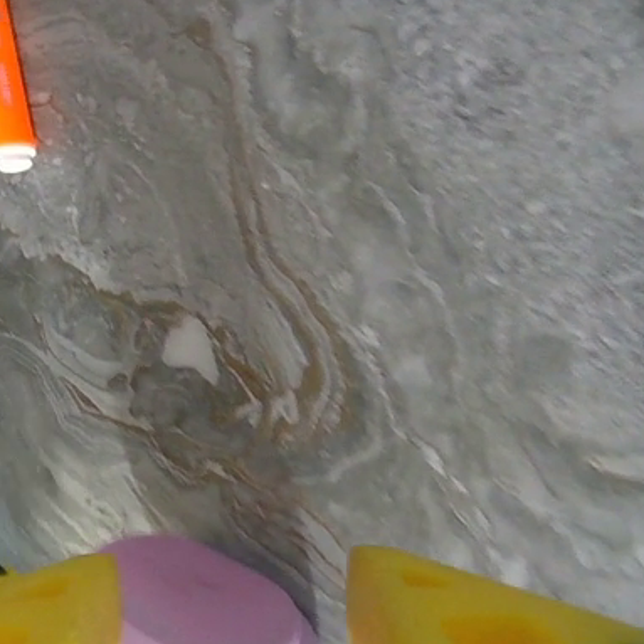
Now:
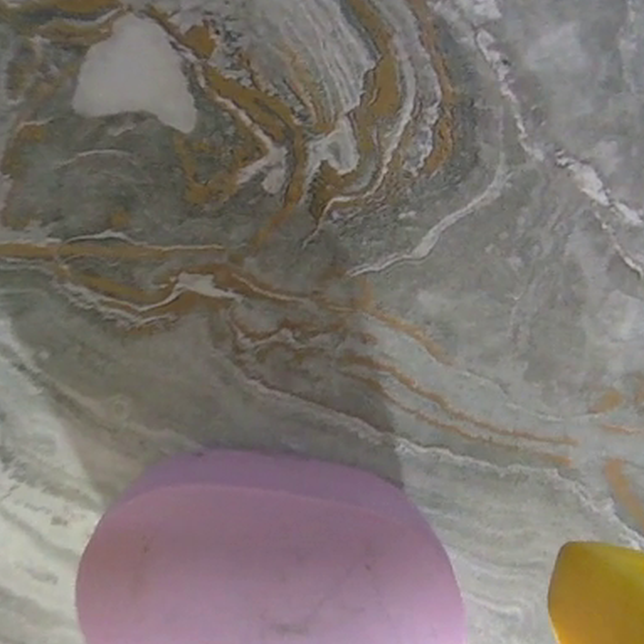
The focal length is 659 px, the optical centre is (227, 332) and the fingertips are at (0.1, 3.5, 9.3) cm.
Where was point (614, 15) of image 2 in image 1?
[448, 356]
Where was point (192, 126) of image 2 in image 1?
[216, 381]
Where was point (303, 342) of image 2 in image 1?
[267, 515]
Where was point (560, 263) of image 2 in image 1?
[414, 506]
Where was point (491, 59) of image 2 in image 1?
[374, 371]
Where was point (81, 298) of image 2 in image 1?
[162, 461]
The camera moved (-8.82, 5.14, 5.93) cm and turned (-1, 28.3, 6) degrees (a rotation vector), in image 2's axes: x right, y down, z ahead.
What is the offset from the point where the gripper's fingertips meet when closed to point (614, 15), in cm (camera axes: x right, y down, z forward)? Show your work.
Match in image 1: (448, 356)
Lens distortion: small
Corrected for the turn = (448, 356) rotated by (1, -28.3, -6) degrees = (115, 338)
Shift in x = 115 - 614 = -499 px
Pixels from centre = 115 - 227 = -112 px
Depth = (focal length * move right - pixels from centre * move ahead) / shift = (659 * (-8.82) - (-112) * 5.93) / (-499) = (-5812.38 - (-664.16)) / (-499) = -5148.22 / (-499) = 10.3 cm
Right of the camera = (x - centre x) * depth / focal length = (614 - 227) * 10.3 / 659 = 6.0 cm
Down from the camera = (y - centre y) * depth / focal length = (15 - 332) * 10.3 / 659 = -5.0 cm
Offset = (right, down, depth) - fingertips = (6.0, -5.0, 10.3) - (0.1, 3.5, 9.3) = (5.9, -8.5, 1.0) cm
Would the fingertips close on that exact spot? no
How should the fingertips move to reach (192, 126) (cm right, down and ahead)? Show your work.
Match in image 1: (216, 381)
Lens distortion: small
Corrected for the turn = (216, 381) rotated by (1, -28.3, -6) degrees = (-135, 395)
Shift in x = -135 - 192 = -327 px
Pixels from centre = -135 - 227 = -362 px
Depth = (focal length * move right - pixels from centre * move ahead) / shift = (659 * (-8.82) - (-362) * 5.93) / (-327) = (-5812.38 - (-2146.66)) / (-327) = -3665.72 / (-327) = 11.2 cm
Right of the camera = (x - centre x) * depth / focal length = (192 - 227) * 11.2 / 659 = -0.6 cm
Down from the camera = (y - centre y) * depth / focal length = (126 - 332) * 11.2 / 659 = -3.5 cm
Offset = (right, down, depth) - fingertips = (-0.6, -3.5, 11.2) - (0.1, 3.5, 9.3) = (-0.7, -7.0, 1.9) cm
Would the fingertips close on that exact spot? no
